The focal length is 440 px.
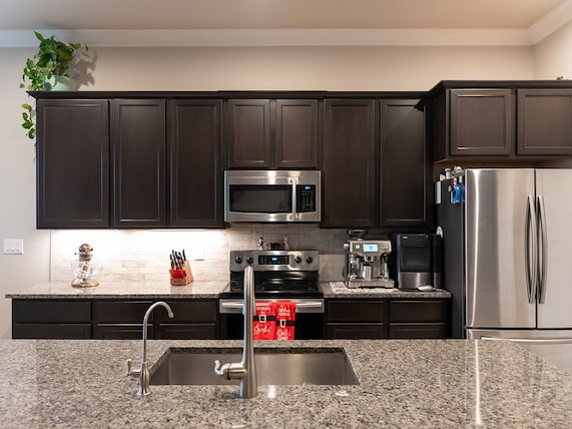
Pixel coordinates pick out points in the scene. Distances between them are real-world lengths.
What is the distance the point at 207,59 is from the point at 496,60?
2502 millimetres

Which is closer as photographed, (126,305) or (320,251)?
(126,305)

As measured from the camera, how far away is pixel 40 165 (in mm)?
3472

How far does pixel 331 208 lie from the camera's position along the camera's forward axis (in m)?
3.51

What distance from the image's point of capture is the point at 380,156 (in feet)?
11.5

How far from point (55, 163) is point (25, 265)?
99 cm

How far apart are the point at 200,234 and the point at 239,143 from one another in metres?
0.87

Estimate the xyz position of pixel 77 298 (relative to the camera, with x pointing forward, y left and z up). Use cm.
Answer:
(315, 149, -60)

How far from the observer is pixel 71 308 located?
3.16 metres

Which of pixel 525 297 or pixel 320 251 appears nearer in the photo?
pixel 525 297

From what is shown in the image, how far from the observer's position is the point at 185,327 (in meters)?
3.15

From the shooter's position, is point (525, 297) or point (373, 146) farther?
point (373, 146)

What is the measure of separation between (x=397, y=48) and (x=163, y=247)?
2.65 meters

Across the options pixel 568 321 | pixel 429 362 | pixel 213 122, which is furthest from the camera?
pixel 213 122

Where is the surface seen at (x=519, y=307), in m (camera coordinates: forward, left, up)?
(2.88, -1.53, -0.61)

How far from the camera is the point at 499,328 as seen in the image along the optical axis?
9.52 ft

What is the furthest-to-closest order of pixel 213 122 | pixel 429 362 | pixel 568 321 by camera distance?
1. pixel 213 122
2. pixel 568 321
3. pixel 429 362

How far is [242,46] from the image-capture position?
3826 mm

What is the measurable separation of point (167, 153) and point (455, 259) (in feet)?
7.57

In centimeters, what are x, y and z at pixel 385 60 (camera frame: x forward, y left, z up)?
(382, -86, 133)

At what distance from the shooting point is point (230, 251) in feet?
12.2

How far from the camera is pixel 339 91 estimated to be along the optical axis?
3.62m

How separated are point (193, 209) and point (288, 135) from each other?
3.11 feet
